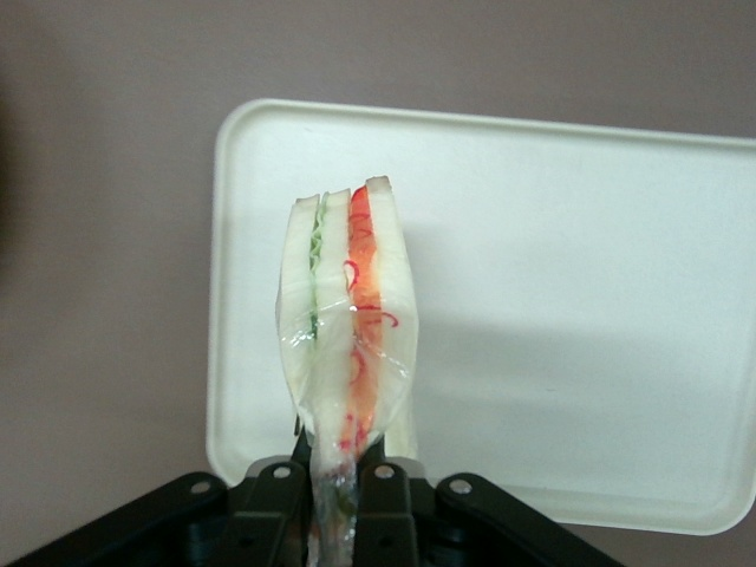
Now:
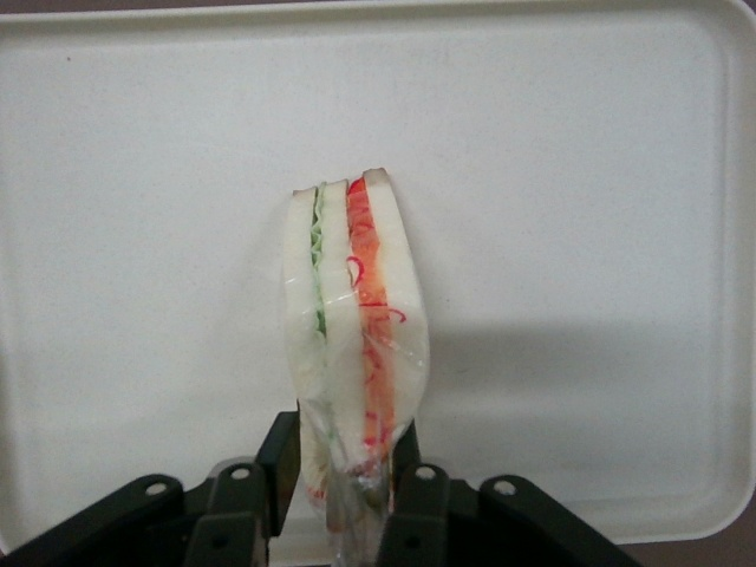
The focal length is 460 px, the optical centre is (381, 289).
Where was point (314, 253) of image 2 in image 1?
moved
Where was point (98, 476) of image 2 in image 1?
[280, 424]
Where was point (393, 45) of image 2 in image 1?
[545, 151]
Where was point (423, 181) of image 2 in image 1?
[548, 251]
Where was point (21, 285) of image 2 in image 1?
[250, 283]
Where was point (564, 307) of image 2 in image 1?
[634, 356]
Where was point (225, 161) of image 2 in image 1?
[409, 216]
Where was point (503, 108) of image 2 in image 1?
[616, 207]
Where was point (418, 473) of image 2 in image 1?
on the gripper
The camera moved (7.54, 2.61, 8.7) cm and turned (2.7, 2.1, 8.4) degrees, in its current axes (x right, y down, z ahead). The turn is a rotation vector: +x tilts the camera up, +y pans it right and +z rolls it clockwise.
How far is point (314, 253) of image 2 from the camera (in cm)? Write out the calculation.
Match in image 1: it moved, so can't triangulate
Depth by eye ≈ 16.9 cm
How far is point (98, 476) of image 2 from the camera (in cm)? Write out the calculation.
Match in image 1: (280, 424)
Lens distortion: small
Without the rotation = (280, 424) rotated by (-2.7, -2.1, -8.4) degrees = (283, 464)
Parallax in x = 283 − 98 = 185 px
Pixels from centre = 283 − 381 = -98 px
Depth = (focal length × move right − pixels from centre × move ahead) / parallax = (460 × 7.54 − (-98) × 8.7) / 185 = (3468.4 − (-852.6)) / 185 = 4321 / 185 = 23.4 cm
